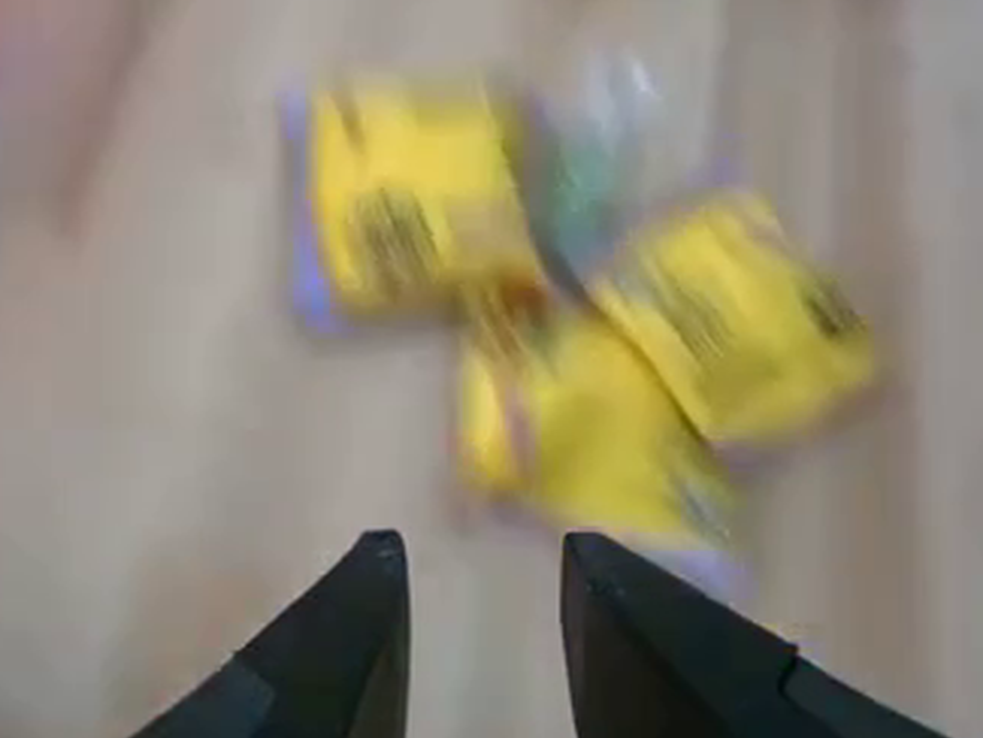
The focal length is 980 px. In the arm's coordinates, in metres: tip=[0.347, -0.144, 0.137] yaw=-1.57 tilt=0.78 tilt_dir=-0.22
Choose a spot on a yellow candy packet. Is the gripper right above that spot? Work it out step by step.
Yellow candy packet: at (582, 449)
Where the gripper would land: (320, 705)
Gap right in the image ≈ 0.064 m
Gap up in the image ≈ 0.063 m
Image right, in the arm's axes = (cos(yaw), sin(yaw)) = (cos(-1.57), sin(-1.57)) = (0.001, -1.000)
Image up, in the arm's axes = (-sin(yaw), cos(yaw)) = (1.000, 0.001)
Move = gap right * image right + gap up * image up = 0.064 * (0.001, -1.000) + 0.063 * (1.000, 0.001) = (0.063, -0.064) m
Target = tip + move = (0.347, -0.144) + (0.063, -0.064) = (0.410, -0.208) m
Distance to move = sqrt(0.063^2 + (-0.064)^2) = 0.090 m
Lined up (within 0.02 m)? 0.090 >= 0.02, so no
